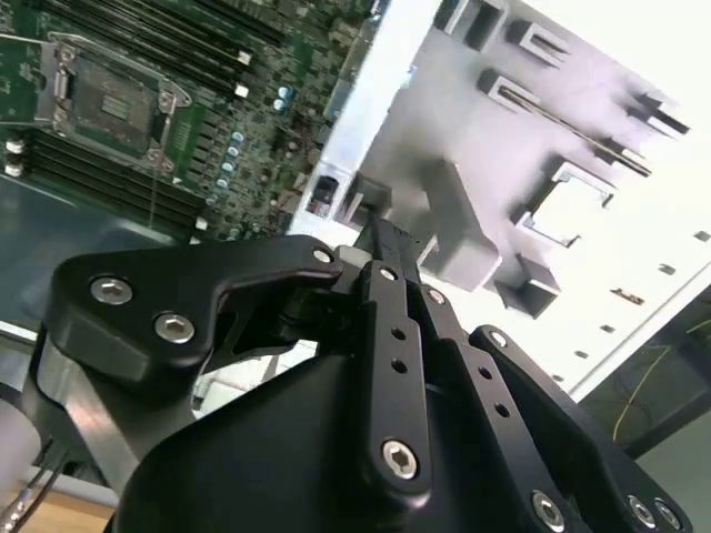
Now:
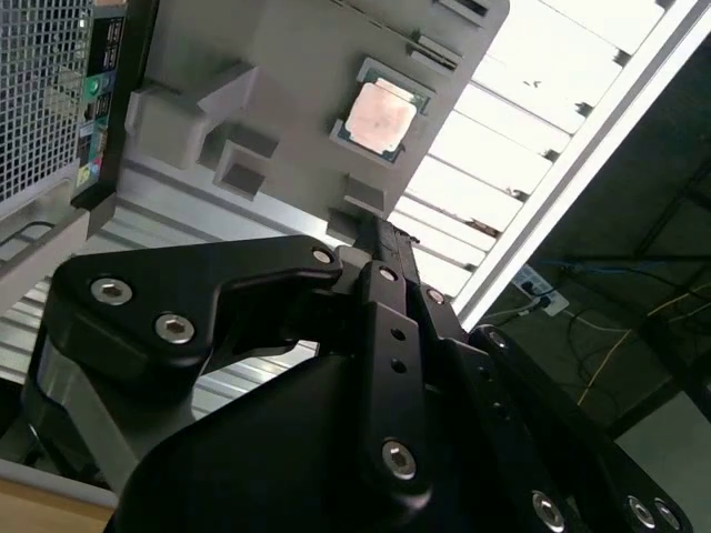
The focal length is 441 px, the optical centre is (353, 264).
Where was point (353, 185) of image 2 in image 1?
[529, 266]
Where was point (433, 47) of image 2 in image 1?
[633, 157]
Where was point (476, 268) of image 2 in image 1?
[613, 329]
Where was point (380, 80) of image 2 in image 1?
[572, 179]
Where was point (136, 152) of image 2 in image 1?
hidden
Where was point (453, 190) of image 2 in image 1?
[609, 265]
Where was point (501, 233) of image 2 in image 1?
[644, 301]
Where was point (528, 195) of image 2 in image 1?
[674, 269]
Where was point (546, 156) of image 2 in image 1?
[697, 236]
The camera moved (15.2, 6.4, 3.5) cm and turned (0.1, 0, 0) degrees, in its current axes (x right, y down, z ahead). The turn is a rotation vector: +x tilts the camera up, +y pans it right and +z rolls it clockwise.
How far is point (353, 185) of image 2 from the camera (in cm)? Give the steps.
Match in image 1: (529, 266)
Lens distortion: small
Without the rotation = (529, 266) rotated by (-0.1, 0, 0) degrees = (529, 267)
Shift in x = 529 - 353 = 176 px
Pixels from centre = 529 - 353 = 176 px
Depth = (focal length * move right - pixels from centre * move ahead) / shift = (441 * 15.2 - 176 * 3.5) / 176 = (6703.2 - 616) / 176 = 6087.2 / 176 = 34.6 cm
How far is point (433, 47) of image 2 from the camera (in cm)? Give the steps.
Match in image 1: (633, 157)
Lens distortion: small
Without the rotation = (633, 157) rotated by (-0.1, 0, 0) degrees = (633, 158)
Shift in x = 633 - 433 = 200 px
Pixels from centre = 633 - 353 = 280 px
Depth = (focal length * move right - pixels from centre * move ahead) / shift = (441 * 15.2 - 280 * 3.5) / 200 = (6703.2 - 980) / 200 = 5723.2 / 200 = 28.6 cm
